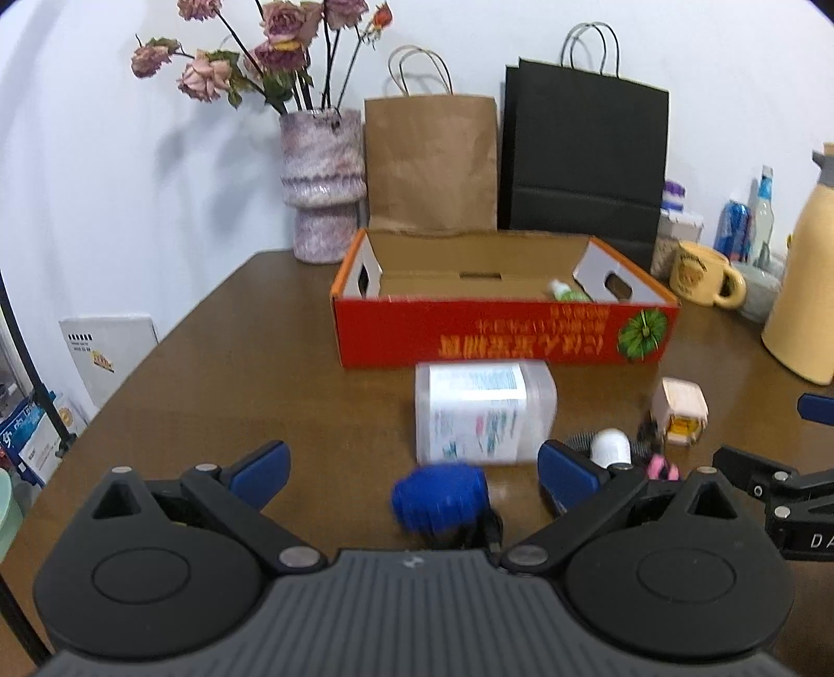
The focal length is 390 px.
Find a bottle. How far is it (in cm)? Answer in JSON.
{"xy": [482, 412], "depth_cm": 22.1}
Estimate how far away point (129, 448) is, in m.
0.25
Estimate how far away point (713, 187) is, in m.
0.58
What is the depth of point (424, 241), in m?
0.52
